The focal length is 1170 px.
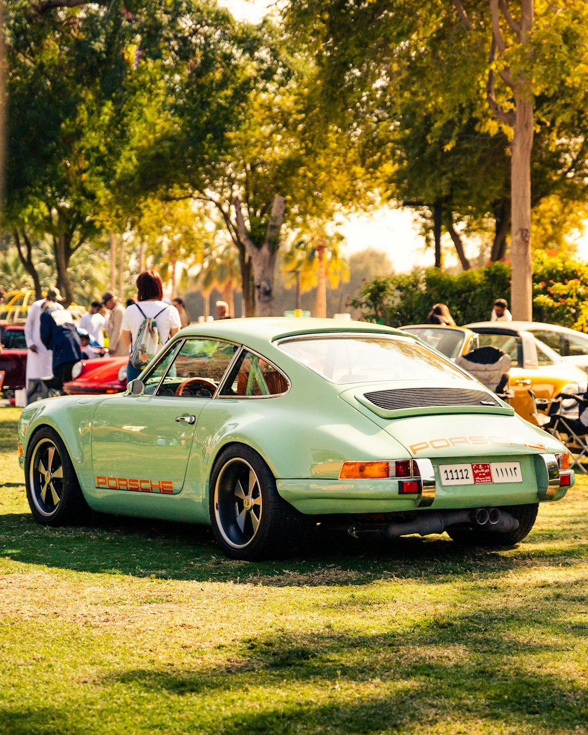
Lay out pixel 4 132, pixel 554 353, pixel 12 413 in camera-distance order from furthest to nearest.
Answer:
pixel 4 132
pixel 12 413
pixel 554 353

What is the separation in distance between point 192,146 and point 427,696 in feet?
122

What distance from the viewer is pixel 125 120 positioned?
127ft

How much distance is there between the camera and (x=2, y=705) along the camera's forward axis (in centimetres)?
390

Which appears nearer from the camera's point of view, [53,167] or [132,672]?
[132,672]

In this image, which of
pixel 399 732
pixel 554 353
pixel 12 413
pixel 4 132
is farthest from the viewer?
pixel 4 132

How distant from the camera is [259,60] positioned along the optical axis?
126ft

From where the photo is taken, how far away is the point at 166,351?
8.01 m

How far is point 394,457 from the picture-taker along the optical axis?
6211 millimetres

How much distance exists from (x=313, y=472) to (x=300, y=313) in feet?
75.8

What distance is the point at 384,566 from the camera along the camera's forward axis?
261 inches

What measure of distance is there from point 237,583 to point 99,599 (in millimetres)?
772

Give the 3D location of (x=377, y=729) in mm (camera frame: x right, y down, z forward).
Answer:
(260, 1125, 3645)

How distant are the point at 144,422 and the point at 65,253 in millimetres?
40464

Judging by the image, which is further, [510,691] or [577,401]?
[577,401]

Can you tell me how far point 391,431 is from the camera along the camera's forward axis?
638cm

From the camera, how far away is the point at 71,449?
821 cm

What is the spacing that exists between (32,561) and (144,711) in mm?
3164

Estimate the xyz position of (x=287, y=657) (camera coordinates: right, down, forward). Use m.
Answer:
(-0.02, 1.12, 4.54)

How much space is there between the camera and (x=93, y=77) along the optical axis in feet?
117

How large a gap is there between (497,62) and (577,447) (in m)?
8.27

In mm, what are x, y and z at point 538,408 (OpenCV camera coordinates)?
(2943, 499, 14125)

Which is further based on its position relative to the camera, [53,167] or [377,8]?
[53,167]
